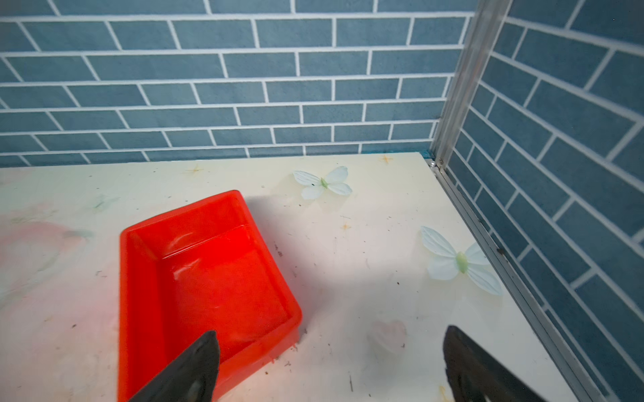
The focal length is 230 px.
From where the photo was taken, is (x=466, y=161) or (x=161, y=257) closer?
(x=161, y=257)

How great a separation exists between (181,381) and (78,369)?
0.265 m

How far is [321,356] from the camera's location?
22.5cm

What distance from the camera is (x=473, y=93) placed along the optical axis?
1.363ft

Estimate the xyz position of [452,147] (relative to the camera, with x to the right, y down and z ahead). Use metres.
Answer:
(0.272, -0.117, 0.485)

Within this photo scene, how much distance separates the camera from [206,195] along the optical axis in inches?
15.53

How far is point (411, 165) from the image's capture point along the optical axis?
1.482 ft

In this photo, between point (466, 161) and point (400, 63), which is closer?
point (400, 63)

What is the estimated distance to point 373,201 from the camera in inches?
15.05

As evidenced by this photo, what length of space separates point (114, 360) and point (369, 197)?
0.366 metres

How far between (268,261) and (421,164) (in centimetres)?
36.1

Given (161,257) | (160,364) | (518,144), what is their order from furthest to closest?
(518,144) → (161,257) → (160,364)

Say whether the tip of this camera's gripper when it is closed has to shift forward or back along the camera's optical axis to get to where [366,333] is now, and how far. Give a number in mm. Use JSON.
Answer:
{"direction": "forward", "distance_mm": 146}

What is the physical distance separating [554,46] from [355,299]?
37.2 cm

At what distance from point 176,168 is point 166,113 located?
9.9 centimetres

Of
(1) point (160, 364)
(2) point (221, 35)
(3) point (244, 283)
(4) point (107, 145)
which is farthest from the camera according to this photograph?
(4) point (107, 145)

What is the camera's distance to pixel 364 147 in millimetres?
507

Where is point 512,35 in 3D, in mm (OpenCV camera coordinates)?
(272, -234, 330)

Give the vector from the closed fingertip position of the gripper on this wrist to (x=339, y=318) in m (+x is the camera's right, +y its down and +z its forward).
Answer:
(0.017, 0.066, 0.156)

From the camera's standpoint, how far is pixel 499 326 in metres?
0.246

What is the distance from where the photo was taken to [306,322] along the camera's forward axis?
0.247 m

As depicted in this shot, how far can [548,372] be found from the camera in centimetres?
21.6

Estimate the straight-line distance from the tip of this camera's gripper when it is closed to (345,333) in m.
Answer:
0.166

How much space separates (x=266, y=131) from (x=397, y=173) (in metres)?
0.274

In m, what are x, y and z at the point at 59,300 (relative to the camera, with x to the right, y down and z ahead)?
(-0.314, 0.105, 0.267)

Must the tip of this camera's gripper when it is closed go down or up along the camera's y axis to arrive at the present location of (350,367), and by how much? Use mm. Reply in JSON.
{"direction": "down", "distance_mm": 96}
